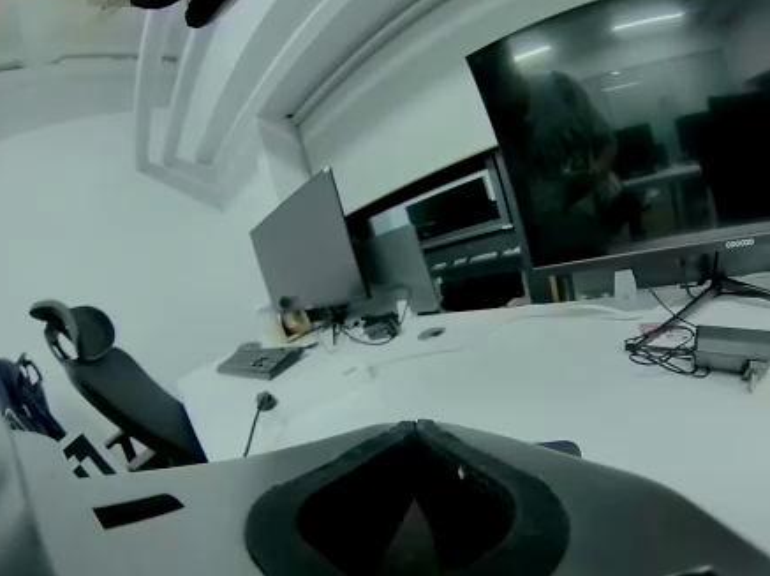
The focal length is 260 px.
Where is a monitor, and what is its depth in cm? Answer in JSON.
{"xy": [303, 247], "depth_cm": 77.0}
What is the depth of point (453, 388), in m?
0.366
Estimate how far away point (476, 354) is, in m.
0.435
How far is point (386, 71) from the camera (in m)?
0.798
